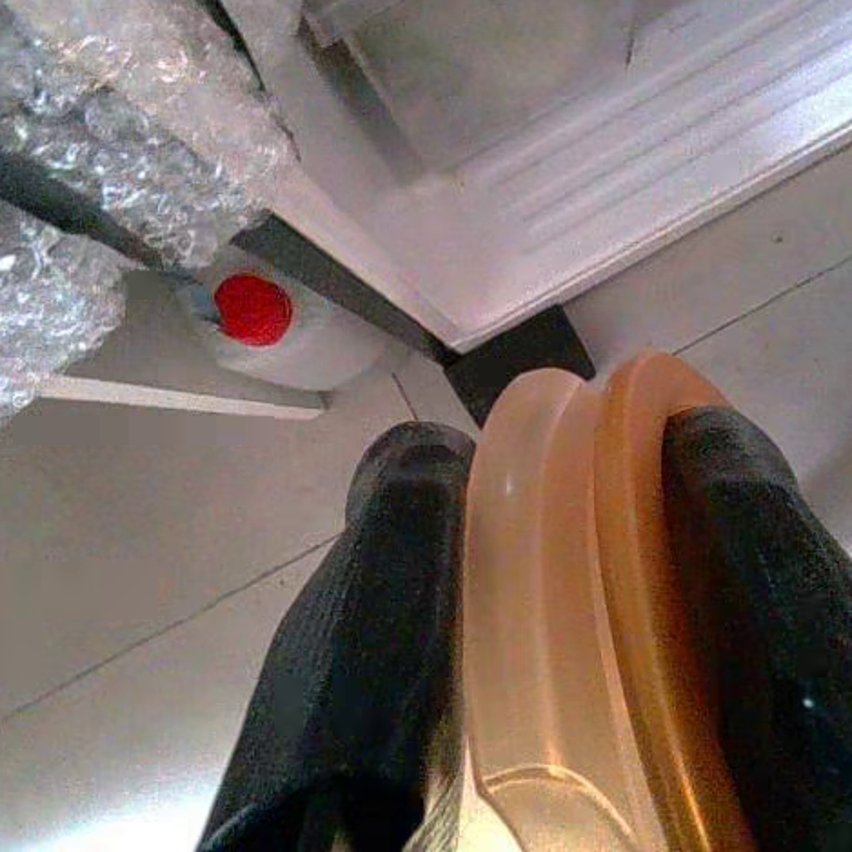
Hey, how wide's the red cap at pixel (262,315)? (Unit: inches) Close to 1.8 inches.
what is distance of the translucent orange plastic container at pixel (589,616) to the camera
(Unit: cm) That's 7.1 centimetres.
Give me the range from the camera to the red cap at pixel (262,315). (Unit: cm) Looks like 43.0 centimetres.
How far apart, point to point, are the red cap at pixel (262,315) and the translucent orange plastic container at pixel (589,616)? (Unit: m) It comes to 0.399 metres.
